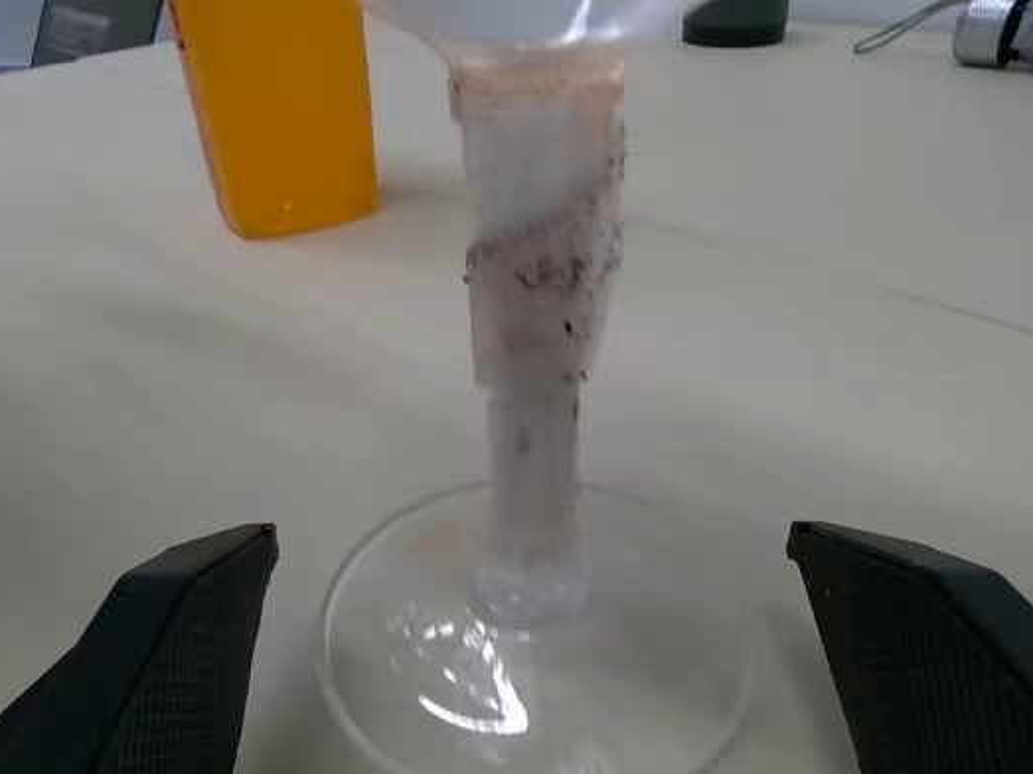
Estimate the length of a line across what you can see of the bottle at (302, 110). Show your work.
Real span ≈ 5.7 cm
Edge pixels: (198, 121), (369, 103)
Span in the image = √((369 - 198)² + (121 - 103)²) = 172 px
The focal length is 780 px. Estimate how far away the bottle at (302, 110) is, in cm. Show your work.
Distance from the camera = focal length × real span / span in the image = 780 × 5.7 / 172 = 25.8 cm
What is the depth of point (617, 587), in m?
0.121
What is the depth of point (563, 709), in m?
0.107
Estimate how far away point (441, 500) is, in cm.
14.3
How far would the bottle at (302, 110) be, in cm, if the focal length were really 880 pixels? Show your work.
Distance from the camera = focal length × real span / span in the image = 880 × 5.7 / 172 = 29.2 cm
